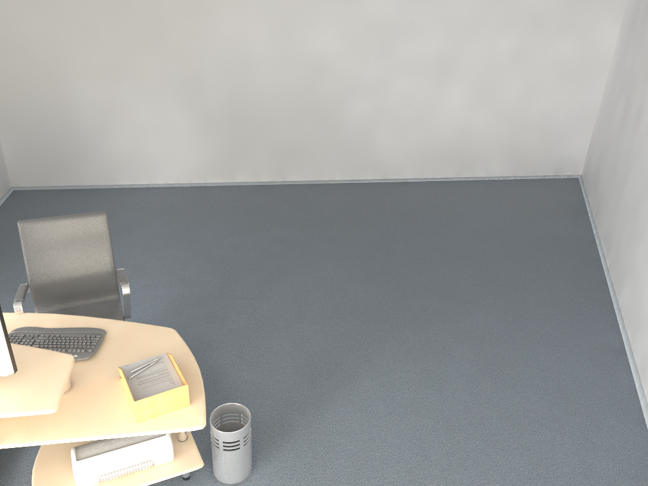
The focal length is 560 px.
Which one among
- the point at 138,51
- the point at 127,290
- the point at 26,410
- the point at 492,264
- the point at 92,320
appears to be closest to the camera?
the point at 26,410

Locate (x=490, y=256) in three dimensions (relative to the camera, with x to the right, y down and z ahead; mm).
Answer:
(1582, 129, 5323)

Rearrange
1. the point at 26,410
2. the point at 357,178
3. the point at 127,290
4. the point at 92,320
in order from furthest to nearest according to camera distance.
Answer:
1. the point at 357,178
2. the point at 127,290
3. the point at 92,320
4. the point at 26,410

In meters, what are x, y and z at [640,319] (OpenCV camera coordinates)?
(2.26, 0.54, 4.00)

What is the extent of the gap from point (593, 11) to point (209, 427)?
617 centimetres

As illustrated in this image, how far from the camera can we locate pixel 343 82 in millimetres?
6344

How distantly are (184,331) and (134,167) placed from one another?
298cm

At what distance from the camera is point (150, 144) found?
20.7 feet

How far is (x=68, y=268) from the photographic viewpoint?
3.33 m

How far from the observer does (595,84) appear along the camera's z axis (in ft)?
22.5

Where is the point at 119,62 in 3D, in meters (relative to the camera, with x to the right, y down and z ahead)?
(-2.14, -1.88, 5.86)

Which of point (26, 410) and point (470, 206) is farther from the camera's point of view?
point (470, 206)

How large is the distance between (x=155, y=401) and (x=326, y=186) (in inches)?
184

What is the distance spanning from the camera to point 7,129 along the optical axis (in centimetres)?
598

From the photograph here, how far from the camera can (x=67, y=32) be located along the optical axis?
18.5 ft

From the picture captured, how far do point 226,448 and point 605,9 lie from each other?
6.40 m

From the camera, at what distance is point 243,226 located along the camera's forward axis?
5.67m

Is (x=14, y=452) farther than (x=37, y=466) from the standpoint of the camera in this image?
Yes

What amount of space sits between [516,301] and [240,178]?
3.52m

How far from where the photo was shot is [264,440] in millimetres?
3213

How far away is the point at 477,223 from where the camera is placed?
5991mm

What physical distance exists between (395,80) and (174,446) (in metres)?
4.89

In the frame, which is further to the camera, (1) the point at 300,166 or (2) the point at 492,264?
(1) the point at 300,166
